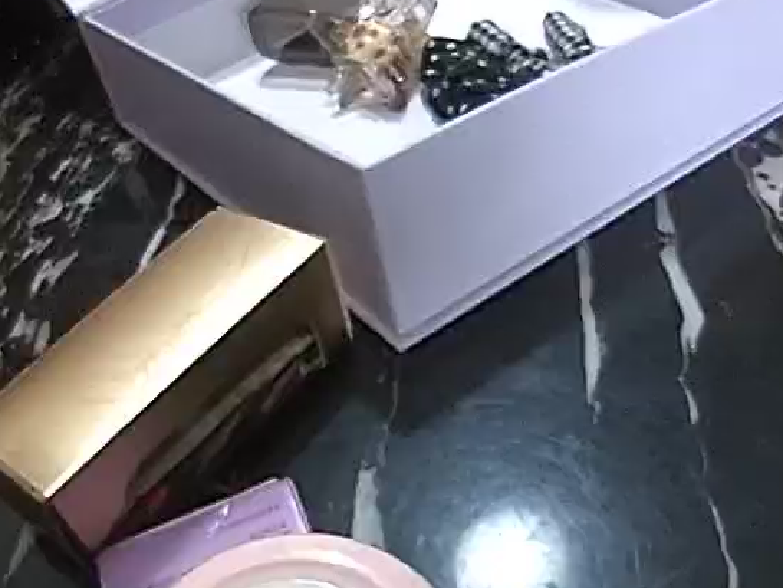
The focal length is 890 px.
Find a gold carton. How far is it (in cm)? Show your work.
Location: (163, 368)
Edge pixels: (14, 499), (321, 241)
Span in pixels = sqrt((321 - 14)^2 + (499 - 241)^2) = 401 px
True span ≈ 10.1 cm
Depth = focal length * true span / span in pixels = 890 * 10.1 / 401 = 22.4 cm
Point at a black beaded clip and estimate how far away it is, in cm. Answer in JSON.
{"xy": [486, 59], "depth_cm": 29.9}
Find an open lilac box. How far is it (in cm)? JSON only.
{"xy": [608, 124], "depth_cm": 24.1}
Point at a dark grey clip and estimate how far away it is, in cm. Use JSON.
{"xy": [313, 16], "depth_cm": 34.1}
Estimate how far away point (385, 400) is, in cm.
23.8
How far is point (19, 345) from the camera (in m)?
0.297
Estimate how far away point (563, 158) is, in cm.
24.0
